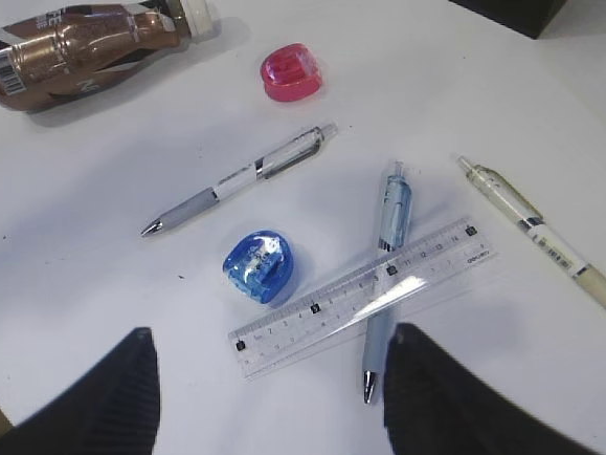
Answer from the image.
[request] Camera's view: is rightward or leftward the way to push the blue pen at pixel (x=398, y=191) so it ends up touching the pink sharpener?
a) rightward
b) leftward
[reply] b
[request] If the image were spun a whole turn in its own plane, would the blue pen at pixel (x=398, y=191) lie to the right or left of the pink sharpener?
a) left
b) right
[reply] b
